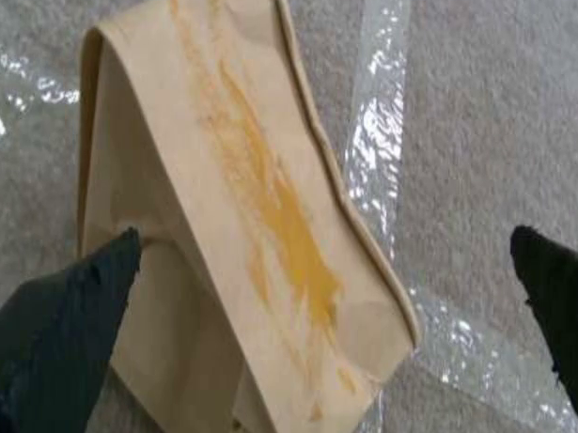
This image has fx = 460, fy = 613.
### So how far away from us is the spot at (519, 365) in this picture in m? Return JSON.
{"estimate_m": 0.274}

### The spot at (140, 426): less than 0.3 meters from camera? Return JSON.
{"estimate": true}

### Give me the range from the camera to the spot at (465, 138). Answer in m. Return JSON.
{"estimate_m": 0.321}

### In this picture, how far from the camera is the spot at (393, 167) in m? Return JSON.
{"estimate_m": 0.280}

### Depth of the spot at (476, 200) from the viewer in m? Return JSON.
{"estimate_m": 0.305}

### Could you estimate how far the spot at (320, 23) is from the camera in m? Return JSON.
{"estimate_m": 0.292}

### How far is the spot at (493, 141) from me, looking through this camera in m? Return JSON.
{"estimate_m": 0.335}

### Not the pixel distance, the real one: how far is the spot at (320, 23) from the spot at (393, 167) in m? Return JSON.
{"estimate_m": 0.082}

